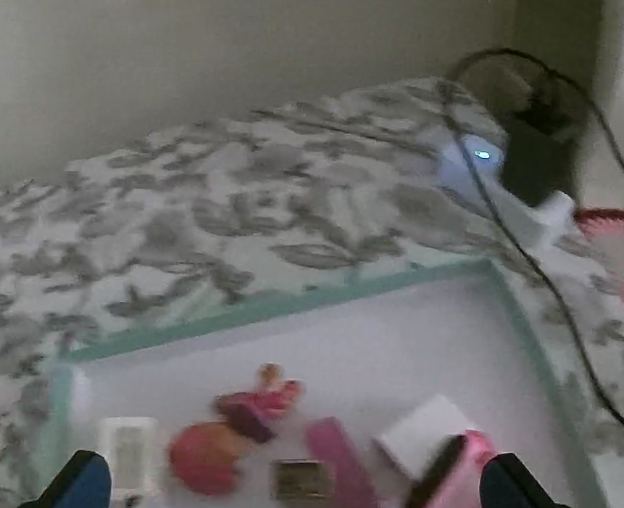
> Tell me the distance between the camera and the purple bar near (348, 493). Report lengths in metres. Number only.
0.200
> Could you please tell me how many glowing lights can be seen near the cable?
There is one glowing light.
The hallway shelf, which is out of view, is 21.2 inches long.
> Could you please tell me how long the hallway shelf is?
21.2 inches.
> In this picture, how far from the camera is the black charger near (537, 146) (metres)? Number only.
0.268
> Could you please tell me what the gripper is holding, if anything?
The gripper doesn't appear to be holding anything.
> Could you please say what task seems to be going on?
The gripper seems to be reaching toward small items in a shallow white tray, perhaps to pick one up or sort them.
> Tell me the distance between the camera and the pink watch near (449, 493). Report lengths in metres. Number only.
0.165
